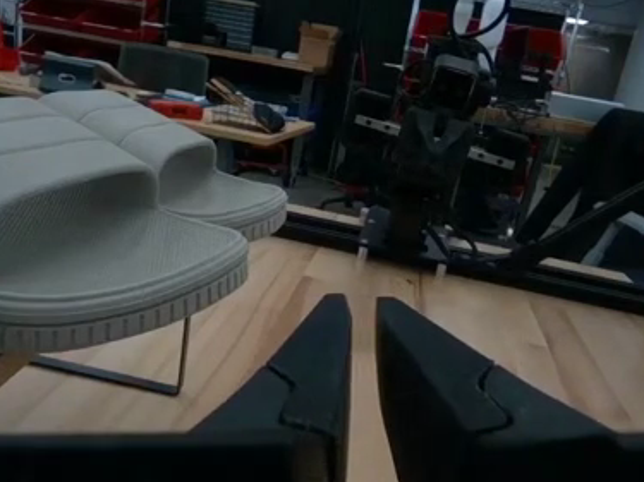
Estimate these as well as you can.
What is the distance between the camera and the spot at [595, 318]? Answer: 709 millimetres.
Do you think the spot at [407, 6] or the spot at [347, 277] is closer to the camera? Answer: The spot at [347, 277].
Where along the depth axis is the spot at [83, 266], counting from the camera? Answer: 183 millimetres.
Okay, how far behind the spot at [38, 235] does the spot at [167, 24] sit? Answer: 4867 millimetres.
